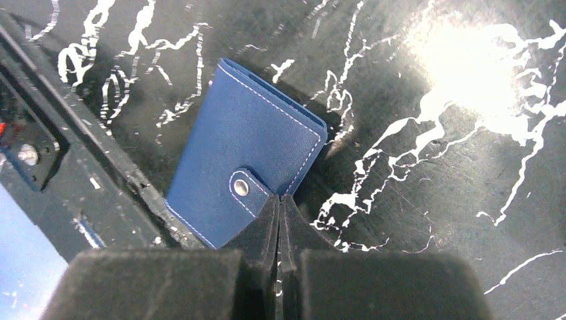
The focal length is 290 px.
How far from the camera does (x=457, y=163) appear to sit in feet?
0.458

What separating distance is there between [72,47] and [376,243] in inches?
10.05

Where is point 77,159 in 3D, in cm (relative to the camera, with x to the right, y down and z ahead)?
(-18.0, -0.3, 25.0)

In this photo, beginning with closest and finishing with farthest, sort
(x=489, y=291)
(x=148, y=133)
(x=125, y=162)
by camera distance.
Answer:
1. (x=489, y=291)
2. (x=148, y=133)
3. (x=125, y=162)

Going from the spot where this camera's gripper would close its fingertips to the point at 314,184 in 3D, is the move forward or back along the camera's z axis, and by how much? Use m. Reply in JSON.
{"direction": "forward", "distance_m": 0.021}

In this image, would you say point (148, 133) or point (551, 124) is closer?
point (551, 124)

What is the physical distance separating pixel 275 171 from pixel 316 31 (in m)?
0.076

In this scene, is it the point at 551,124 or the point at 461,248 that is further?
the point at 461,248

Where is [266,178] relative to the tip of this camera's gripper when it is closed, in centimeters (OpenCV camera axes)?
(-0.1, -0.9, 0.8)

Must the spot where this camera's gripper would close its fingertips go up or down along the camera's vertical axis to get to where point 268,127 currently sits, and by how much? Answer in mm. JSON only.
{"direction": "up", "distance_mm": 36}

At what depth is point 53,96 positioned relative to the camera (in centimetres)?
24.4

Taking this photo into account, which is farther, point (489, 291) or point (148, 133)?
point (148, 133)

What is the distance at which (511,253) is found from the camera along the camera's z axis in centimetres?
14.0

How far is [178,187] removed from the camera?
7.25 inches

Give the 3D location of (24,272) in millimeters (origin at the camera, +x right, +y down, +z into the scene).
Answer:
(-291, 123, 322)

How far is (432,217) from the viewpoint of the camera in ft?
0.491

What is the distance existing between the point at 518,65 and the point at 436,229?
84 mm

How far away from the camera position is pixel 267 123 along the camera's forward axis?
151mm

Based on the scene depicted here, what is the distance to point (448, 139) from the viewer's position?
0.139 metres

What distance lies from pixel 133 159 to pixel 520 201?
24.1 centimetres

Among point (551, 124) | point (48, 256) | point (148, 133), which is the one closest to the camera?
point (551, 124)

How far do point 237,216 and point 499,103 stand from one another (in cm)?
14.3

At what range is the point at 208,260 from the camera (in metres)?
0.033

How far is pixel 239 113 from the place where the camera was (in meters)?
0.157

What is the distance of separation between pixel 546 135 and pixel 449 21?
0.215 ft

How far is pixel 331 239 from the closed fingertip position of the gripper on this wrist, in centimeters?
5.3

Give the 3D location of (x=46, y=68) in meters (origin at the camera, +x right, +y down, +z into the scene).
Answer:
(-0.193, -0.077, 0.233)
